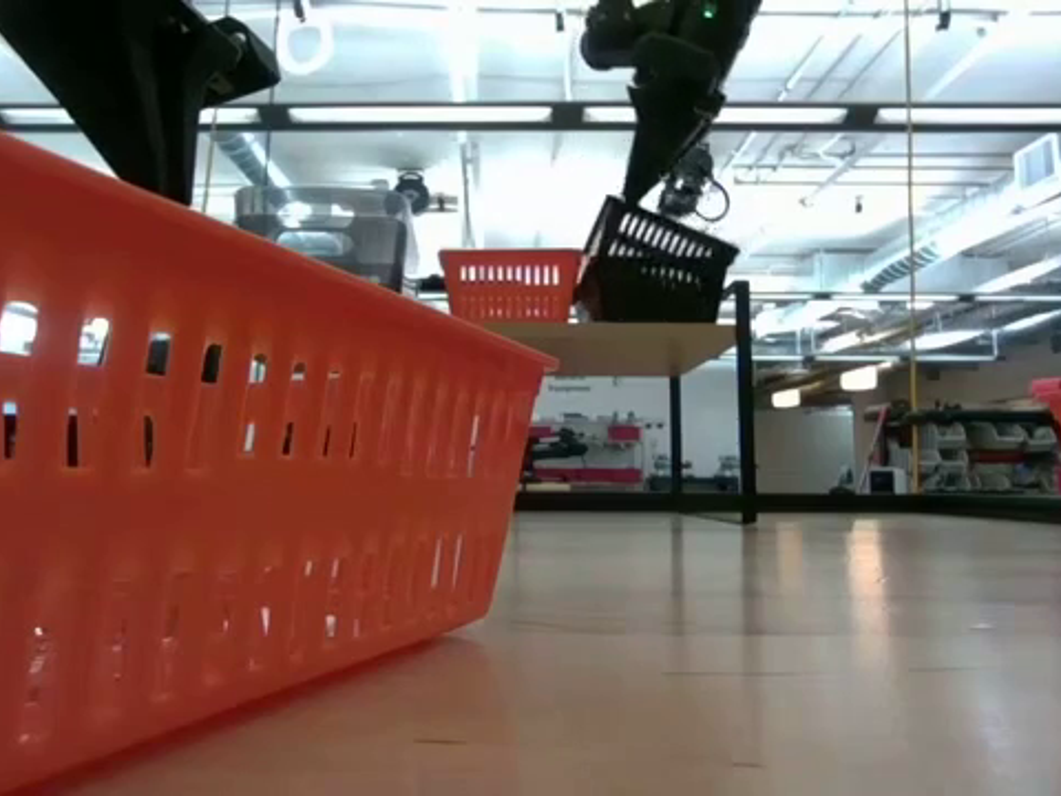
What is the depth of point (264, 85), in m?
0.36
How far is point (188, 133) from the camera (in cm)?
29.0
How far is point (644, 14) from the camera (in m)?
0.51
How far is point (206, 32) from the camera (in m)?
0.29
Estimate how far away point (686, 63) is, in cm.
45.6
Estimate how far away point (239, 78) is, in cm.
36.3
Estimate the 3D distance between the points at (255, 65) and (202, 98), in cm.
4.4
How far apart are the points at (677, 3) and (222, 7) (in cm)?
33.6
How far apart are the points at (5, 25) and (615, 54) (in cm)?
42.5
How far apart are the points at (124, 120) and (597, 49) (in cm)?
38.4
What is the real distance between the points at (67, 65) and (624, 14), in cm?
40.3
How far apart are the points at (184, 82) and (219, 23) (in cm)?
6.0
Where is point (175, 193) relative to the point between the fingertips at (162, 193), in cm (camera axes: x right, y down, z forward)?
0.2, -0.2, 0.7
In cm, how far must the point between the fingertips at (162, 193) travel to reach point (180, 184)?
1.0
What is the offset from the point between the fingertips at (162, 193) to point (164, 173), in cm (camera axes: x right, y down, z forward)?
-0.2, -1.0, 0.7
